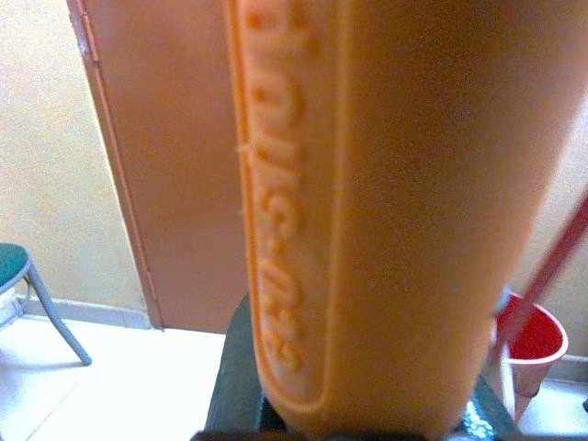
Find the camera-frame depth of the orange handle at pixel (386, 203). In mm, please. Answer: Roughly 52 mm.
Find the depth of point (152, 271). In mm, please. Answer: Roughly 1192 mm.
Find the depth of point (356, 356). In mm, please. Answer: Roughly 62 mm.
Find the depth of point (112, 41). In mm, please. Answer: Roughly 898 mm.
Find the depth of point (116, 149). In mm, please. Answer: Roughly 1017 mm.
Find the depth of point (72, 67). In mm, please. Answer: Roughly 958 mm.
